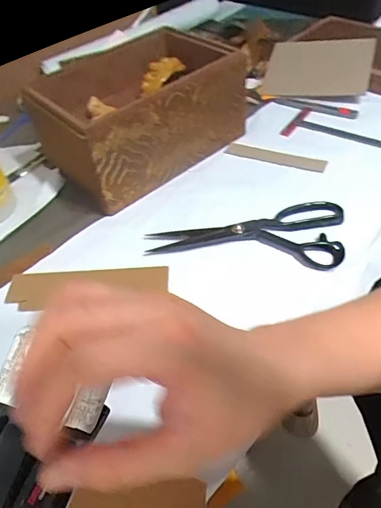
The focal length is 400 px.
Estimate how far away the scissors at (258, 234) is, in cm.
48.6
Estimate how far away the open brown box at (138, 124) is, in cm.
60.3
